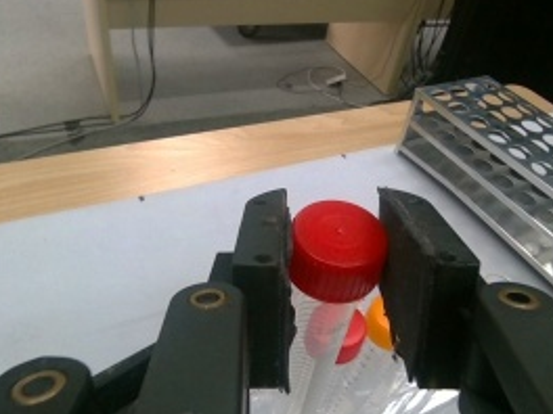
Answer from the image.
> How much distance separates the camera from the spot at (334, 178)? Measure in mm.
427 mm
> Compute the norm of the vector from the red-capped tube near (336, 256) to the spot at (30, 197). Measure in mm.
368 mm
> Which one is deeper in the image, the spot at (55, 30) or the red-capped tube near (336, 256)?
The spot at (55, 30)
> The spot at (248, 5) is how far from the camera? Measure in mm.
1564 mm
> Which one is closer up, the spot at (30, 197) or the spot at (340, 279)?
The spot at (340, 279)
